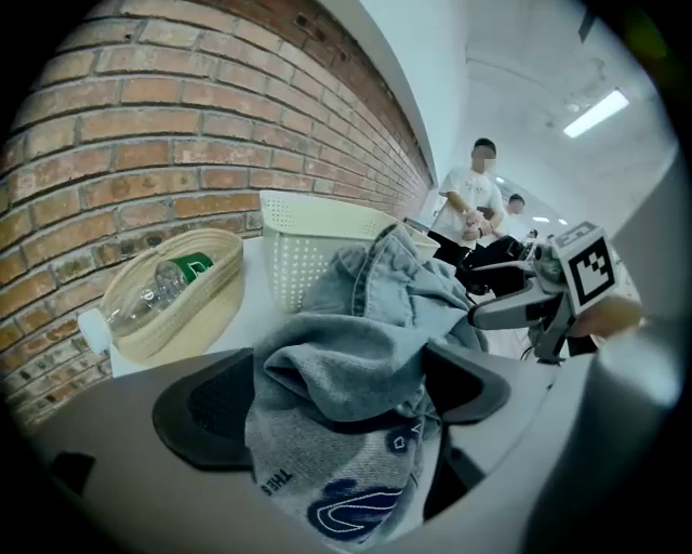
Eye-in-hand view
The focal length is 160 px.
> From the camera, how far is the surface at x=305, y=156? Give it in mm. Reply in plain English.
In camera coordinates, the surface at x=305, y=156 has a depth of 429 mm.
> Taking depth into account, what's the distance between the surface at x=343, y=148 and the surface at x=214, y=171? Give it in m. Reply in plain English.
The distance from the surface at x=343, y=148 to the surface at x=214, y=171 is 0.462 m.
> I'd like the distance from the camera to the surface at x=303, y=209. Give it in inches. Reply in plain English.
The range from the camera to the surface at x=303, y=209 is 14.9 in.
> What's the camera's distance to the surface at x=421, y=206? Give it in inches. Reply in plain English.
Seen from the camera, the surface at x=421, y=206 lies at a depth of 94.4 in.
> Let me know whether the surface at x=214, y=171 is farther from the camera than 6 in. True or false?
True
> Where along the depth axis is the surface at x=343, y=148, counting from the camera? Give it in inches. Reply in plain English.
The surface at x=343, y=148 lies at roughly 20.9 in from the camera.
